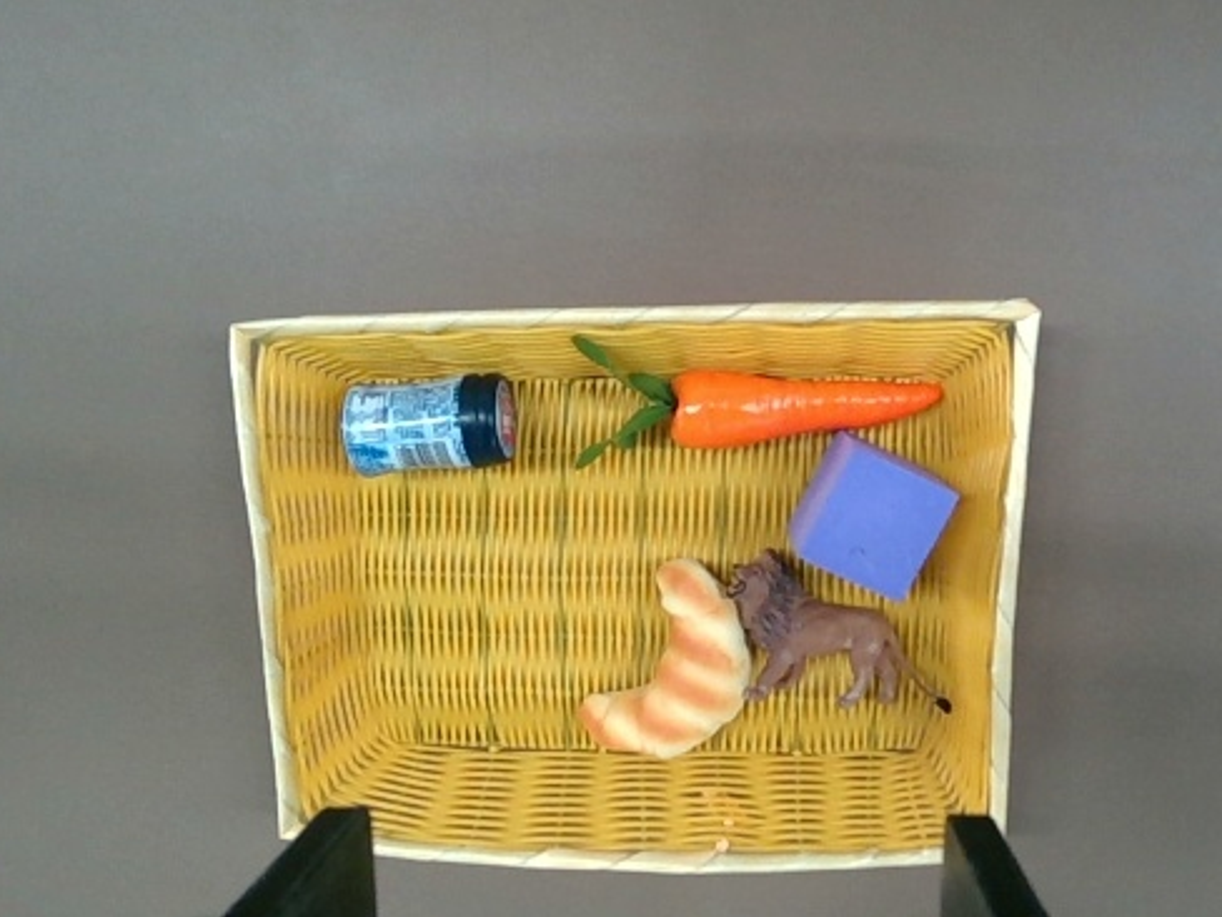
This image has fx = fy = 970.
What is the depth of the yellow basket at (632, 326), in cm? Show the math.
Actual span ≈ 38.5 cm
Opposite edges: (259, 595), (1015, 583)
Span in pixels = sqrt((1015 - 259)^2 + (595 - 583)^2) = 756 px
Depth = focal length * actual span / span in pixels = 970 * 38.5 / 756 = 49.4 cm
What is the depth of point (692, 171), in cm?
51.3
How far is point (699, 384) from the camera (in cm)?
49.4
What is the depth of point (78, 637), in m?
0.567
